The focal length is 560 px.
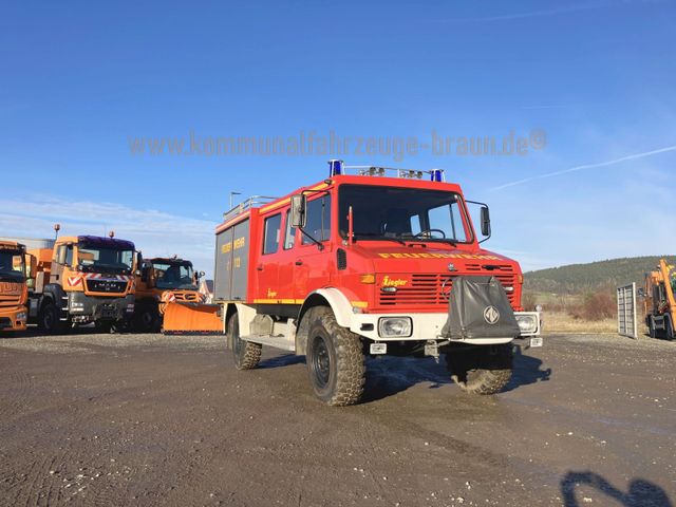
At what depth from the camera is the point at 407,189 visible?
7297 mm

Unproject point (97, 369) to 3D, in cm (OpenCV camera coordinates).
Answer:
(-407, 196, 945)

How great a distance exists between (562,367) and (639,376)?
4.63ft

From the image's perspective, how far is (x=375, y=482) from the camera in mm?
3961

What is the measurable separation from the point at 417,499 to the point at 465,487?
43cm

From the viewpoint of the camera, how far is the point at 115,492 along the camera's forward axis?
369 cm

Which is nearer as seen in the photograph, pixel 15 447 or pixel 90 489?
pixel 90 489

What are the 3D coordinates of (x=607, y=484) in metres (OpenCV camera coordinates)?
(1.93, 1.65, 4.00)

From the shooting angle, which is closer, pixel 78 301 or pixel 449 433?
pixel 449 433

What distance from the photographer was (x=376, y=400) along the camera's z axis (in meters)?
6.92

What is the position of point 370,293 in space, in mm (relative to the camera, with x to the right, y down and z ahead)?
(339, 417, 5879)

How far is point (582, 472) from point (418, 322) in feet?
6.90

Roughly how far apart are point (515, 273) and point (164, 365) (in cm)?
654

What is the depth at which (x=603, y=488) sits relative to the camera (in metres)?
3.92

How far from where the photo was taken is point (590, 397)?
24.3 ft

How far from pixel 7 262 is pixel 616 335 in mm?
20720

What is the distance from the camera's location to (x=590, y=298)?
35.6 meters

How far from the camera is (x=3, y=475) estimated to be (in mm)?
3988

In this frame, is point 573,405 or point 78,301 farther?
point 78,301

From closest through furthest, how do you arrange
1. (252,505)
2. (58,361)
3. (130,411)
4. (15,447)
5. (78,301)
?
(252,505) → (15,447) → (130,411) → (58,361) → (78,301)

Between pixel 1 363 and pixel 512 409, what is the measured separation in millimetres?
8721

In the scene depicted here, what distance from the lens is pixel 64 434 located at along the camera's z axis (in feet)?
16.9

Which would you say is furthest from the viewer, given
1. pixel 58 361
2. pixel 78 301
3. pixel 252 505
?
pixel 78 301
